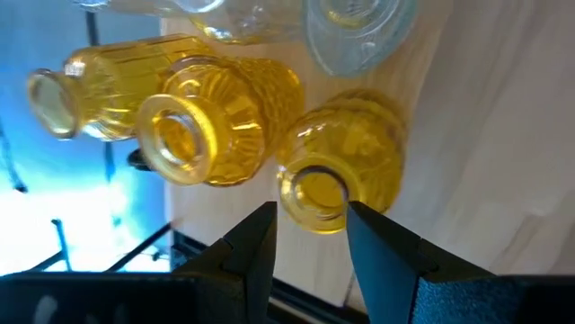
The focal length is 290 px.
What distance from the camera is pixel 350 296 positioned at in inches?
12.32

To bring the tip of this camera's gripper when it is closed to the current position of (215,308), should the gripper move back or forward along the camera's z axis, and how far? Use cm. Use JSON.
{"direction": "back", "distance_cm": 7.1}

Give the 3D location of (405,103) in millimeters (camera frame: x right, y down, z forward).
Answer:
(73, -38, 181)

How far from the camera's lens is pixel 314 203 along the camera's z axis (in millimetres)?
121

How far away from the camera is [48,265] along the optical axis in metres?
2.556

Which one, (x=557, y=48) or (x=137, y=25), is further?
(x=137, y=25)

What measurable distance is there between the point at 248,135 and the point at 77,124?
8.7 cm

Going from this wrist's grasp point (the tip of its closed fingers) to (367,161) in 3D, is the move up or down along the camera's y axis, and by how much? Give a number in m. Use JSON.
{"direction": "up", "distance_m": 0.020}

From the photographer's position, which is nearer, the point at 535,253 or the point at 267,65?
the point at 267,65

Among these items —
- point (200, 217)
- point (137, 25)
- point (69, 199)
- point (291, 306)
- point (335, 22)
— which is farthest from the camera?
point (69, 199)

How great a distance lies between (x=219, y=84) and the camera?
13.6cm

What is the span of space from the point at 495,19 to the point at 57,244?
11.023 feet

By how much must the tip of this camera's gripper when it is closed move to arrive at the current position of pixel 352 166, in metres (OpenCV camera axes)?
(0.015, -0.018, 0.005)

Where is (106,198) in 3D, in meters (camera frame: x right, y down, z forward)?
(-1.282, 0.237, 2.025)

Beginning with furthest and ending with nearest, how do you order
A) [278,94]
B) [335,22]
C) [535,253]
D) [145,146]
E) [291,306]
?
1. [291,306]
2. [535,253]
3. [278,94]
4. [145,146]
5. [335,22]

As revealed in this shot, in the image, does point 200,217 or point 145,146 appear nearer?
point 145,146

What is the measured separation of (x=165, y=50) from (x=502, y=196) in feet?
0.850

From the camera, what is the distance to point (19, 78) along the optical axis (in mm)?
1918

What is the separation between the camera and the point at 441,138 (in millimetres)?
221

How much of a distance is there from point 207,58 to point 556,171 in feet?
0.785

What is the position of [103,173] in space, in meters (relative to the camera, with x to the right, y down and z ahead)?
(-1.238, 0.058, 1.926)

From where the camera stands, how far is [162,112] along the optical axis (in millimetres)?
132

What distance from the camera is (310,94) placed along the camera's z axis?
203 mm

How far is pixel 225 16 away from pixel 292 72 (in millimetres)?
86

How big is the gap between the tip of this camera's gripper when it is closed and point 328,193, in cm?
1.2

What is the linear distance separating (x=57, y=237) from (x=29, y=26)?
1.754 m

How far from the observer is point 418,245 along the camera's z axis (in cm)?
7.0
